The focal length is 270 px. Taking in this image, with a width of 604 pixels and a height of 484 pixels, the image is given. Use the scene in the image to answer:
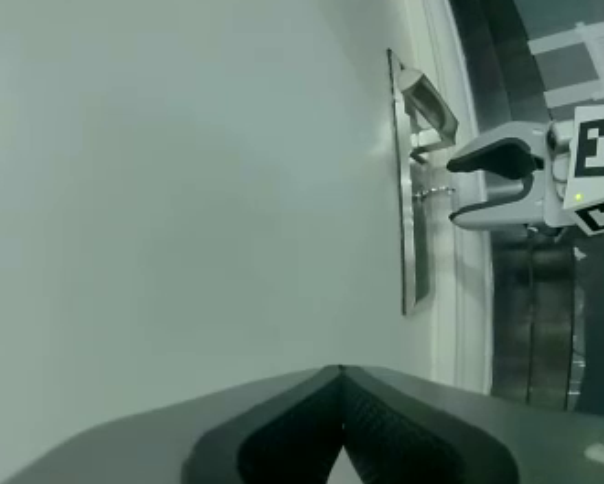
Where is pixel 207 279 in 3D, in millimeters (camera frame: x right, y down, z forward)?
(-51, 20, 147)

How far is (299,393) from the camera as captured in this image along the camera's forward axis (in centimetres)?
8.6

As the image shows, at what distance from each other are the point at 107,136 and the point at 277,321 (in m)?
0.139

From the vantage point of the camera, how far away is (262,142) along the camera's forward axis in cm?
17.5

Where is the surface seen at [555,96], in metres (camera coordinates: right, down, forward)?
(0.658, -0.391, 0.493)

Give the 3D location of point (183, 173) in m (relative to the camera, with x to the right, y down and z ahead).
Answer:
(-0.063, -0.035, 0.141)

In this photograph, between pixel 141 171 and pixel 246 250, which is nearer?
pixel 141 171

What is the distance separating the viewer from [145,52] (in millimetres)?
124

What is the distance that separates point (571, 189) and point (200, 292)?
261mm

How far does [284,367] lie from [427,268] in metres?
0.218

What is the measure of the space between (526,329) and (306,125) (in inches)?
27.79

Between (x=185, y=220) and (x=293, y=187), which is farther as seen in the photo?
(x=293, y=187)

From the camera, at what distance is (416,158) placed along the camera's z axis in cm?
30.7

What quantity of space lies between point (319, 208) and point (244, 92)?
0.316ft

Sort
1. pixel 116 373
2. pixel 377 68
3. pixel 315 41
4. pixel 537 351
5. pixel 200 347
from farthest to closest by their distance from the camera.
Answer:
pixel 537 351
pixel 377 68
pixel 315 41
pixel 200 347
pixel 116 373

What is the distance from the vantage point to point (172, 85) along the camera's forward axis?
0.135 metres

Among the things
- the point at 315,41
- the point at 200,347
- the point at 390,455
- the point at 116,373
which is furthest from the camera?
the point at 315,41

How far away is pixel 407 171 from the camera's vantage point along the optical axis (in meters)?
0.294

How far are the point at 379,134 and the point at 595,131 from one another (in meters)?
0.202

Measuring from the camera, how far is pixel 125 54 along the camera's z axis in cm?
11.6

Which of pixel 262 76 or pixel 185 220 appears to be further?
pixel 262 76

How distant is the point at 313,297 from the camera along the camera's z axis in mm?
198

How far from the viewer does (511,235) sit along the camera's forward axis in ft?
1.864
